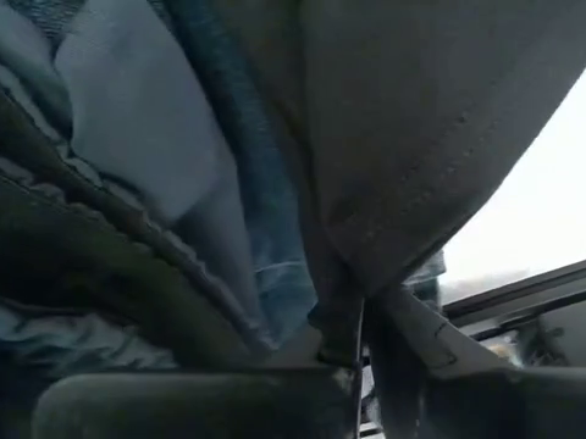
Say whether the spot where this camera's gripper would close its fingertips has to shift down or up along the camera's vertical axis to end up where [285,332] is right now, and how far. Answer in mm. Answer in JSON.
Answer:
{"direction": "down", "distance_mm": 33}

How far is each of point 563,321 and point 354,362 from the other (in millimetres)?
137

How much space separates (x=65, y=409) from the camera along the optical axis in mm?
36

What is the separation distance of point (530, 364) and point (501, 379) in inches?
6.26

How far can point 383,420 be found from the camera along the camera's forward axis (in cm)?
8.2

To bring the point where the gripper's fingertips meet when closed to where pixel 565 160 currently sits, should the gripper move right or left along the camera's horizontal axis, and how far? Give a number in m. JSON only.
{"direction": "right", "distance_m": 0.093}

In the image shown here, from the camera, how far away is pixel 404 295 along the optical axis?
8.5 centimetres

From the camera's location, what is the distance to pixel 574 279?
0.173 m

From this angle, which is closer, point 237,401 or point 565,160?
point 237,401

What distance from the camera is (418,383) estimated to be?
6.1 cm

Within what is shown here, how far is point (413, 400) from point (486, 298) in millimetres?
146

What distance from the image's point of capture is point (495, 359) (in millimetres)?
59

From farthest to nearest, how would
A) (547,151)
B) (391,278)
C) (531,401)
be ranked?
(547,151)
(391,278)
(531,401)

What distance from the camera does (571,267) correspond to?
0.175m

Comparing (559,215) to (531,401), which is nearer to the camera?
(531,401)

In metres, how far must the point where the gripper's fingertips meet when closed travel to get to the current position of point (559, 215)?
0.115

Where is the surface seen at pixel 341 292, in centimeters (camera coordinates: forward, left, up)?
(8.9, -1.1, -1.6)

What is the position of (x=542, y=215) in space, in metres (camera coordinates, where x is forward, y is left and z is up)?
(0.166, -0.111, 0.002)

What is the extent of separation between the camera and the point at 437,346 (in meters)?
0.063

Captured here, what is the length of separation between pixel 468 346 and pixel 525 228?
0.437ft

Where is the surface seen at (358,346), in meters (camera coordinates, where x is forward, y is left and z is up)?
(0.066, -0.011, -0.021)

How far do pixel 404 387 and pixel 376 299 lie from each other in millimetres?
22

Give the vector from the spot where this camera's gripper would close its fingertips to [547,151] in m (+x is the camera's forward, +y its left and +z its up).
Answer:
(0.045, -0.085, 0.047)

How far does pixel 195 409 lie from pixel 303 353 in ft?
0.096

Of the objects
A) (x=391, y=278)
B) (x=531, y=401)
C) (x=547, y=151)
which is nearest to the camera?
(x=531, y=401)

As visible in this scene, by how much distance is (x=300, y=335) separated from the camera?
6.8cm
